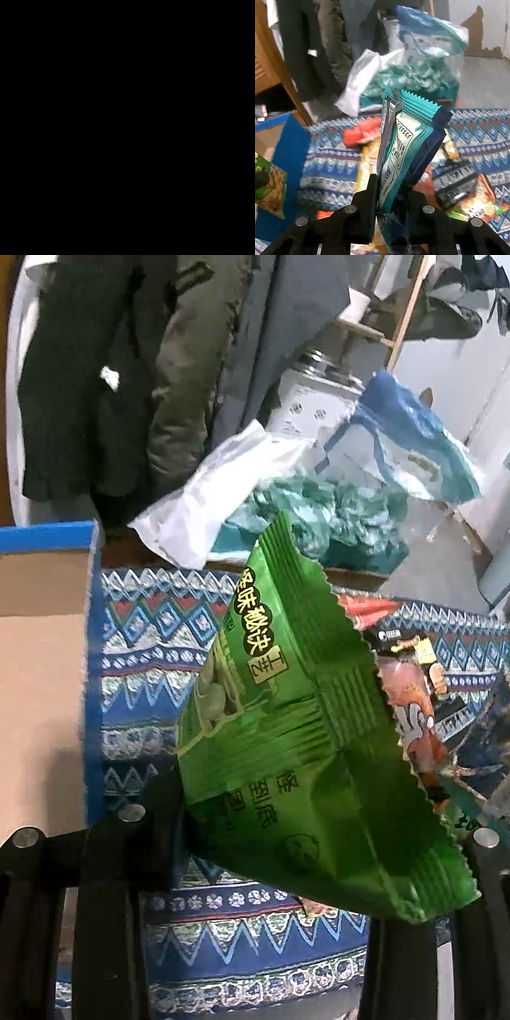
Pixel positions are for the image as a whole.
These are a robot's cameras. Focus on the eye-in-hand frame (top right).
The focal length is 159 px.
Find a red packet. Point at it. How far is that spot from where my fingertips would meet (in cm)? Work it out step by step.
Where the fingertips would meet: at (390, 183), depth: about 12.9 cm
Red packet: at (362, 133), depth: about 31.2 cm
Ahead = object depth - fingertip depth = 31.2 - 12.9 = 18.3 cm
Right of the fingertips: about -5.3 cm
Down from the fingertips: about -4.9 cm
Straight-line distance = sqrt(ahead^2 + right^2 + down^2) = sqrt(18.3^2 + (-5.3)^2 + (-4.9)^2) = 19.7 cm
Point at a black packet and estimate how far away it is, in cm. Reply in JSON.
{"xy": [455, 181], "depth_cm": 26.3}
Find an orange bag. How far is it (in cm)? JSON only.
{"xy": [486, 205], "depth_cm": 18.6}
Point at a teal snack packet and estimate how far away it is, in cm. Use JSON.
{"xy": [408, 148], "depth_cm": 7.4}
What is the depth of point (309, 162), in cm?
36.5
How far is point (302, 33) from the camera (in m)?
0.434
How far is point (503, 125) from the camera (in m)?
0.324
